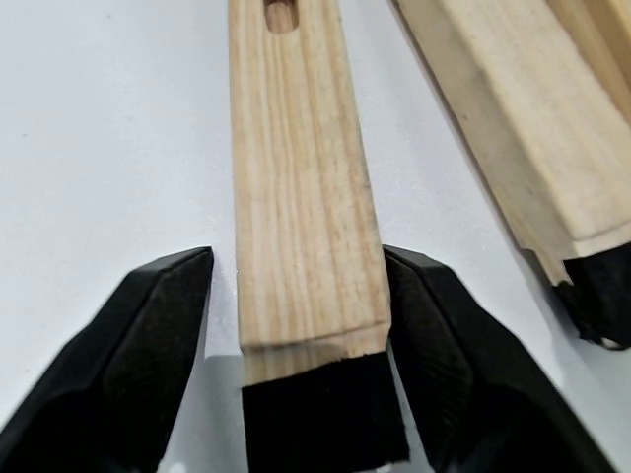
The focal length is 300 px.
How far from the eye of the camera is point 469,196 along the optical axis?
10.7 cm

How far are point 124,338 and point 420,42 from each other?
133mm

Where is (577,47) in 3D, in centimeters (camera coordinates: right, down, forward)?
(8.5, -6.4, 9.3)

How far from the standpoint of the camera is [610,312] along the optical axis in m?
0.079

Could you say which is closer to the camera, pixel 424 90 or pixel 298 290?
pixel 298 290

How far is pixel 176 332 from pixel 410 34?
0.461ft

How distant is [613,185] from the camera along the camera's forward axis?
0.079 meters

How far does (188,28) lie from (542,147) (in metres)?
0.136

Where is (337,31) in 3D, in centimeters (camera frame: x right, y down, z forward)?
(0.9, -7.0, 9.7)

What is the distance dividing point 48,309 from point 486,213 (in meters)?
0.153

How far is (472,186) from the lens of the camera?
0.108m

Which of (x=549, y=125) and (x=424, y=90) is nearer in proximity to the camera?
(x=549, y=125)

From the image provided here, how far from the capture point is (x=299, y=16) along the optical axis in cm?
9.9

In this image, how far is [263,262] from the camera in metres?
0.078

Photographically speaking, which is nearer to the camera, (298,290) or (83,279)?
(298,290)

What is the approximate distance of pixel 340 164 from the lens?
0.281ft

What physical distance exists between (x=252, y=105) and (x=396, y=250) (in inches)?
2.44

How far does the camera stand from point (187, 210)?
10.6 cm

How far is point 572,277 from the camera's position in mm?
84

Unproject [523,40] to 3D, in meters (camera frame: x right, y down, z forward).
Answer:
(0.065, -0.063, 0.091)

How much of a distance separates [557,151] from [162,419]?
12.1cm
